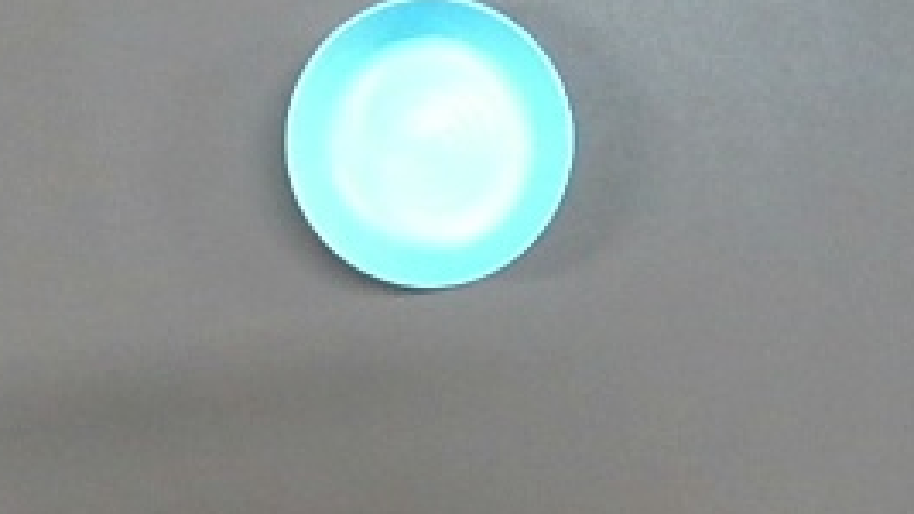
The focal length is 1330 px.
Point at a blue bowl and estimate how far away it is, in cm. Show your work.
Location: (429, 114)
Opposite edges: (285, 140), (573, 140)
Size in the image = 573 - 285 = 288 px
Real size ≈ 12.4 cm
Distance = focal length * real size / size in the image = 1330 * 12.4 / 288 = 57.3 cm
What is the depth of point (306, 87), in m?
0.564
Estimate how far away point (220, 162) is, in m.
0.600
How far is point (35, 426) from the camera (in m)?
0.626
